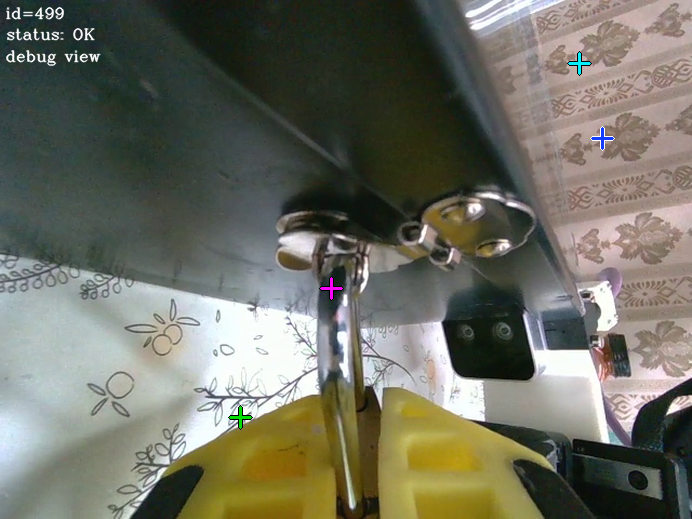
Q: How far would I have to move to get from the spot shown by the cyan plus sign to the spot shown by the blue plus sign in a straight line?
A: approx 12.2 cm
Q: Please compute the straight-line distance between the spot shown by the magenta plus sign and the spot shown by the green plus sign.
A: Roughly 7.0 cm in a straight line.
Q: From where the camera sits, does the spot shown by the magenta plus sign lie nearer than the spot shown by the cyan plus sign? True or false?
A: true
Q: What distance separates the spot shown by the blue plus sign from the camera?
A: It's roughly 58.3 cm from the lens.
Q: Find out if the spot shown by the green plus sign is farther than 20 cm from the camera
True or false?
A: false
